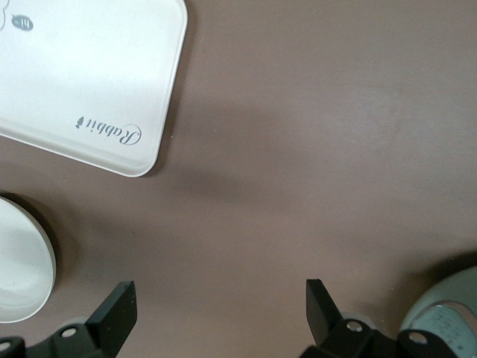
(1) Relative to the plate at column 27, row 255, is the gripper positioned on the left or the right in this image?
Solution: right
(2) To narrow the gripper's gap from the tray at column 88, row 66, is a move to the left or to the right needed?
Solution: left
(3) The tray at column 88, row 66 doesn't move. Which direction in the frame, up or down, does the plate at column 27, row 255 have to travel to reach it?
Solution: up
